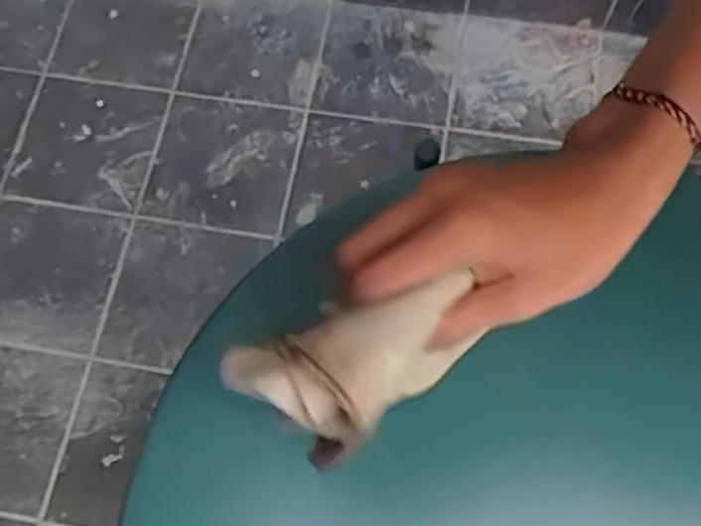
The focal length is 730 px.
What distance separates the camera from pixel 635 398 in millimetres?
759

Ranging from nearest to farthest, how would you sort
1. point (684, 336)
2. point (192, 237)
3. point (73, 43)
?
point (684, 336), point (192, 237), point (73, 43)

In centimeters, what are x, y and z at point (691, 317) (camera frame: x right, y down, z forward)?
(34.8, 5.5, 74.0)

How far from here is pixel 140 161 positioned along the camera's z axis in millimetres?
1019

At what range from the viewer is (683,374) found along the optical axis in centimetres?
74.4

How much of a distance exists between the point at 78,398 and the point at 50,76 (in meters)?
0.487

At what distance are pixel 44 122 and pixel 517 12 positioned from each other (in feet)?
2.292

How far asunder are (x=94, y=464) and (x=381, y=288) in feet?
2.316

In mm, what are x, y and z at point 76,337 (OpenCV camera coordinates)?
(-353, 97, 936)

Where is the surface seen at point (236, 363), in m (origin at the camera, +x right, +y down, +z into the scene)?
(-0.046, 0.041, 0.295)

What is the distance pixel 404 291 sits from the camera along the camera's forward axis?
29.0cm

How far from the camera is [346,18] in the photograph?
1.079 meters

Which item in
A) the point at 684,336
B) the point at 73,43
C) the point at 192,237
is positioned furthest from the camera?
the point at 73,43

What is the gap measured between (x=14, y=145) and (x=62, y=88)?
107 millimetres

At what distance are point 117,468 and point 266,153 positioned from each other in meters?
0.453

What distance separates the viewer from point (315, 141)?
3.316 ft

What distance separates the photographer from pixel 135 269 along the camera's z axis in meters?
0.990

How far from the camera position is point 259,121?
102.8 centimetres

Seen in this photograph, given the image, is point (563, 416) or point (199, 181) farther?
point (199, 181)

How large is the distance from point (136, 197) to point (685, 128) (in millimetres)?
821

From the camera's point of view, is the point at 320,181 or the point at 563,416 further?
the point at 320,181

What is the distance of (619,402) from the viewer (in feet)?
2.500

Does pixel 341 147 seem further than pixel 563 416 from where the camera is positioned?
Yes
